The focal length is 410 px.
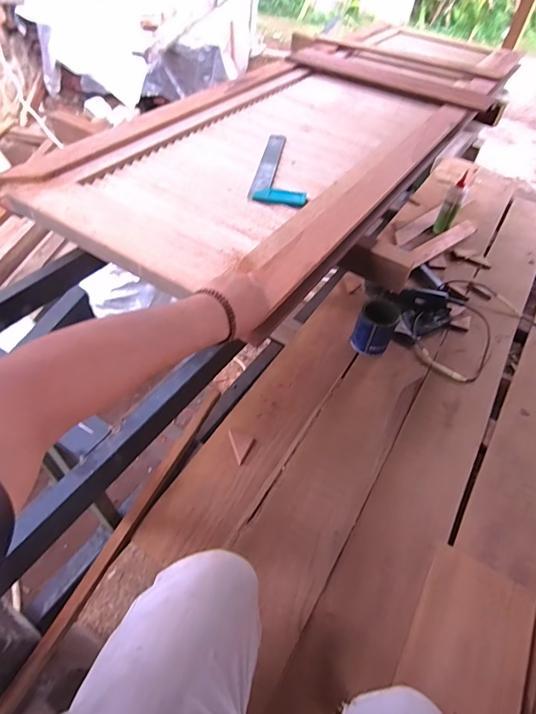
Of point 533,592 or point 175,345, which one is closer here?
point 175,345

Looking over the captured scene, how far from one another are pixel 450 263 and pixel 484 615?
3.525 ft

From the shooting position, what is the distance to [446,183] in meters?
1.78

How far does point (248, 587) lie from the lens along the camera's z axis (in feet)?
1.89

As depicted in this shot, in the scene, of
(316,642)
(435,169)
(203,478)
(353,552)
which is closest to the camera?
(316,642)

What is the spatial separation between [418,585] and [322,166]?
87.6 cm

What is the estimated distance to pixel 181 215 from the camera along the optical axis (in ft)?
2.40

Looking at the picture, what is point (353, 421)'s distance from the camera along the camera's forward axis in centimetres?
104.4

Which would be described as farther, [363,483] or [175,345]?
[363,483]

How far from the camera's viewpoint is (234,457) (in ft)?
3.14

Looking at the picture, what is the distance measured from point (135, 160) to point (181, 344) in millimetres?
616

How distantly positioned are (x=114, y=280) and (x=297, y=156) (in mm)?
973

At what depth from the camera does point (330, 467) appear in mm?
959

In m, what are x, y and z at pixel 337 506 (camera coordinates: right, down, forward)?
(0.153, 0.327, 0.899)

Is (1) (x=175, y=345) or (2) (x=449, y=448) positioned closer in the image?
(1) (x=175, y=345)

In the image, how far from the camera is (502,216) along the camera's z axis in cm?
162.6

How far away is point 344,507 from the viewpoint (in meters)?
0.90

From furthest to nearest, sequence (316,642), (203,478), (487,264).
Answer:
(487,264) → (203,478) → (316,642)

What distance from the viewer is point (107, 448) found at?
21.72 inches

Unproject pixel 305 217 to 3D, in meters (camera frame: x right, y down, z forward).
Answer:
(0.067, -0.246, 0.724)

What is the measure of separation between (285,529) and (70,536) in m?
0.97

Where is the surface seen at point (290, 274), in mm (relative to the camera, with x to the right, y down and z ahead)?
(33, -123, 608)

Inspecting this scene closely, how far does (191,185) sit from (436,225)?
1092mm
